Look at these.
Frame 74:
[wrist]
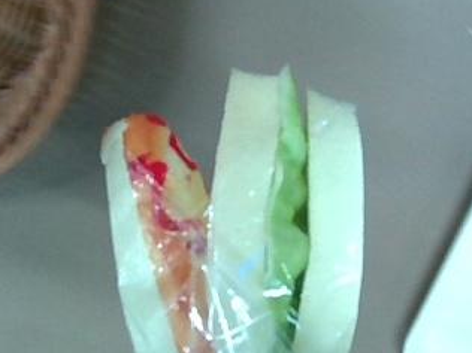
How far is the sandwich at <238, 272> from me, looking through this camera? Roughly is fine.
I'd say 4 inches.
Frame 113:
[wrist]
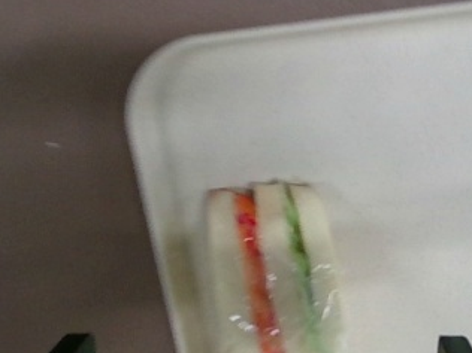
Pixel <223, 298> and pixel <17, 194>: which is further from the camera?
I think pixel <17, 194>.
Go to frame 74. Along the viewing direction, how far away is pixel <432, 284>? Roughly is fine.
Approximately 14 inches.
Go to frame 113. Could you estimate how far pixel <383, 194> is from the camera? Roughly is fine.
10 inches or so.
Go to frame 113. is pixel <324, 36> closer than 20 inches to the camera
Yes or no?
Yes.
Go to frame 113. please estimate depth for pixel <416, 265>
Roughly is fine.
Looks like 11 inches.
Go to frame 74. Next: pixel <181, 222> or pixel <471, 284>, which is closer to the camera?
The closer one is pixel <181, 222>.
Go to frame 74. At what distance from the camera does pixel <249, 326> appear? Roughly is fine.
4 inches from the camera.
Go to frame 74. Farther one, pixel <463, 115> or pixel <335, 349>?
Pixel <463, 115> lies farther out.
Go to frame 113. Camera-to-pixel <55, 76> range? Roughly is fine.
Depth: 10 inches.
